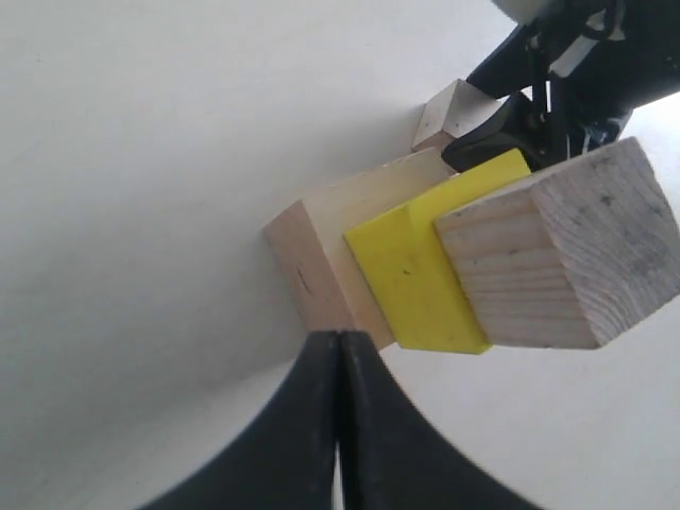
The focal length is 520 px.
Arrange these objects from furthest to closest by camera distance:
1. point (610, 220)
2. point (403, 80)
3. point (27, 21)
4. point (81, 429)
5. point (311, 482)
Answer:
1. point (403, 80)
2. point (27, 21)
3. point (81, 429)
4. point (610, 220)
5. point (311, 482)

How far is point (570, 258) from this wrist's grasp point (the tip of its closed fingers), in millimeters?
69

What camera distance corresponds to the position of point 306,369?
96 millimetres

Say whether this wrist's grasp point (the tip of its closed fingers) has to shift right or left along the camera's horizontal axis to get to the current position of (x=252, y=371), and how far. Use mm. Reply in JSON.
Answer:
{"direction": "left", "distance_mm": 50}

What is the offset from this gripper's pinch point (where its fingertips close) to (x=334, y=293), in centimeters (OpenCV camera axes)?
(-0.4, -0.2, 12.5)

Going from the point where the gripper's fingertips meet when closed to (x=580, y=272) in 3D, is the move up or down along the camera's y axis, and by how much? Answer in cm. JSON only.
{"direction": "up", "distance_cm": 2.1}

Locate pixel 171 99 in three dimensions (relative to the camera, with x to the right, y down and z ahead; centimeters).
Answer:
(-9.7, -7.6, 30.5)

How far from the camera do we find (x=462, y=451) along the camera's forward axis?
331mm

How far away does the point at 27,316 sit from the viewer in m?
0.261

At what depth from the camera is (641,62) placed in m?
0.220

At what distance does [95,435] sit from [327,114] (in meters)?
0.224

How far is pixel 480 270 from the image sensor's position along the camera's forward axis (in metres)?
0.172

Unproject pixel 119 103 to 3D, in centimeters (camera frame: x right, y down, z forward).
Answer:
(-12.2, -7.1, 29.5)

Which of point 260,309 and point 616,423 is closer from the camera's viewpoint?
point 260,309

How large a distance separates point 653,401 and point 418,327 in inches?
11.09

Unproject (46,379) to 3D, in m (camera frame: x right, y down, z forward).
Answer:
(-0.143, 0.073, 0.259)

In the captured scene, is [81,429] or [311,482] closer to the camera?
[311,482]

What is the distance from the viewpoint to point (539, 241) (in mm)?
144

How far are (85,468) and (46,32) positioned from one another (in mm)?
228

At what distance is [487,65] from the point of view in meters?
0.318

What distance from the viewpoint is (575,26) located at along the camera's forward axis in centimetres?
23.2

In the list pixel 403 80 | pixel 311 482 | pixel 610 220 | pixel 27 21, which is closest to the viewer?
pixel 311 482

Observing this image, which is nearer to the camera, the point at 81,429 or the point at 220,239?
the point at 81,429

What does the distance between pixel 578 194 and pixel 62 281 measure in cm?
24.3

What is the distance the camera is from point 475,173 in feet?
0.661

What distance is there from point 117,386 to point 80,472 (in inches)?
1.66

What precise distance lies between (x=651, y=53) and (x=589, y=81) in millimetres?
30
